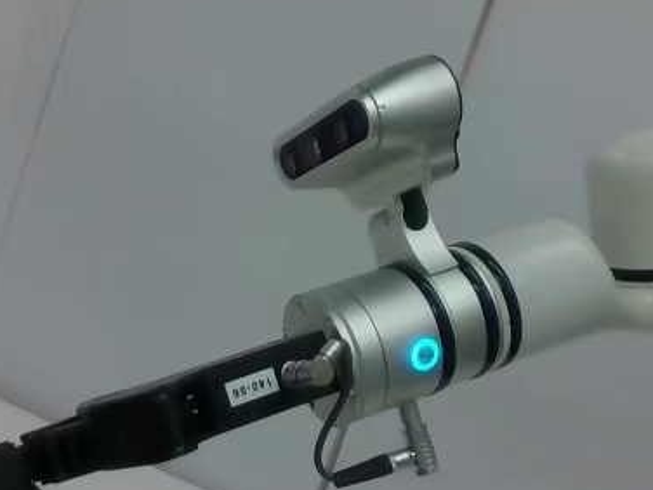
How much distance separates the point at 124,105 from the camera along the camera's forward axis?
98.6cm

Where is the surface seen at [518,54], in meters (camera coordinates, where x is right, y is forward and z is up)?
(0.153, 0.878, 0.153)

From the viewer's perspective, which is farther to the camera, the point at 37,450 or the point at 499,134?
the point at 499,134

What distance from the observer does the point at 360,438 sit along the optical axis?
881 mm

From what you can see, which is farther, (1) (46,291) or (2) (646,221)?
(1) (46,291)

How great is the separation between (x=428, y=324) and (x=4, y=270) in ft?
2.095

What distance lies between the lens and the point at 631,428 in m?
0.820

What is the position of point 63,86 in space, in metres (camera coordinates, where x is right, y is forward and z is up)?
(-0.253, 1.008, 0.154)

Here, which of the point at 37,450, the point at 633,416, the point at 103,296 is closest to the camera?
the point at 37,450

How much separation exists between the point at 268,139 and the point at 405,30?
0.149 m

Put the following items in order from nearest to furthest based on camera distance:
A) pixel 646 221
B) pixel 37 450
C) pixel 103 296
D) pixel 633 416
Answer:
pixel 37 450
pixel 646 221
pixel 633 416
pixel 103 296

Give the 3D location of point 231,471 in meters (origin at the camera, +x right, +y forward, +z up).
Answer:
(-0.082, 0.913, -0.198)

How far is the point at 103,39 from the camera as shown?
99.9cm

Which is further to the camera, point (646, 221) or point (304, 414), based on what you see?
point (304, 414)

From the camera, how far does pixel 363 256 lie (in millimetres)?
898

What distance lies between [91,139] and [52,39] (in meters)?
0.111

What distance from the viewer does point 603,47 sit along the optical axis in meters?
0.858

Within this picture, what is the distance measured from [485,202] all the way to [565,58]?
5.04 inches

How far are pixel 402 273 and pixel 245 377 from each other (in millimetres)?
94

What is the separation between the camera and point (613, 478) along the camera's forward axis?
2.691ft

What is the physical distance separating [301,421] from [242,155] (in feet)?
0.790

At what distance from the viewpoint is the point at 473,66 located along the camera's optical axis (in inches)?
34.99

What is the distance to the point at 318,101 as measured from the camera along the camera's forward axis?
3.040 feet
